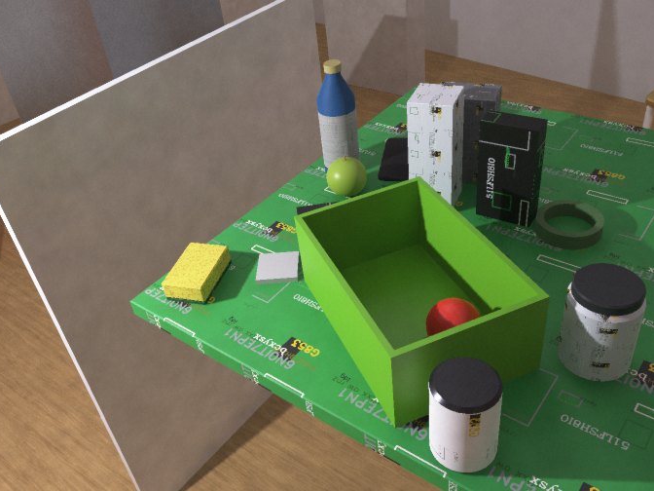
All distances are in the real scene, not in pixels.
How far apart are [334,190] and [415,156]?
165mm

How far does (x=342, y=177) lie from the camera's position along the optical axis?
1114 millimetres

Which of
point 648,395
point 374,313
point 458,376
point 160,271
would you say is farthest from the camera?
point 160,271

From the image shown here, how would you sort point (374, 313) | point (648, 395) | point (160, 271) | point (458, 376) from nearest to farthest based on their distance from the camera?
1. point (458, 376)
2. point (648, 395)
3. point (374, 313)
4. point (160, 271)

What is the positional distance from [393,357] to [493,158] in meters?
0.44

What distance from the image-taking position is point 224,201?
1.54 m

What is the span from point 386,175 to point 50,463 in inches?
53.36

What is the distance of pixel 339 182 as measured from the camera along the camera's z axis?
111.8 cm

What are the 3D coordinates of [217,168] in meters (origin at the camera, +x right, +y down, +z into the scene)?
(-0.251, -0.177, 1.483)

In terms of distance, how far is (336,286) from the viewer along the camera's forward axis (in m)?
0.81

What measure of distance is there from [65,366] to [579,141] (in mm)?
1743

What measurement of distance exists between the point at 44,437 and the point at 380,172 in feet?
4.56

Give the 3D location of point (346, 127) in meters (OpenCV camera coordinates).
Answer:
(0.035, -0.210, 1.152)

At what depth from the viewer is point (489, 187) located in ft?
3.38

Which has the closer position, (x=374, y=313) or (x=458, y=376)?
(x=458, y=376)

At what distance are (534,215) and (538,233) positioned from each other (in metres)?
0.05

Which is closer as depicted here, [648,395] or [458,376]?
[458,376]

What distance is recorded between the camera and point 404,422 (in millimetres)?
761

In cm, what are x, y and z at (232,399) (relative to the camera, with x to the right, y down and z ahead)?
(-26.6, 43.2, 181.3)

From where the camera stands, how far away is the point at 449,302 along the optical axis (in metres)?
0.81

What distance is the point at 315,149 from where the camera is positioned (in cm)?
176.6

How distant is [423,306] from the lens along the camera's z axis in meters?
0.91
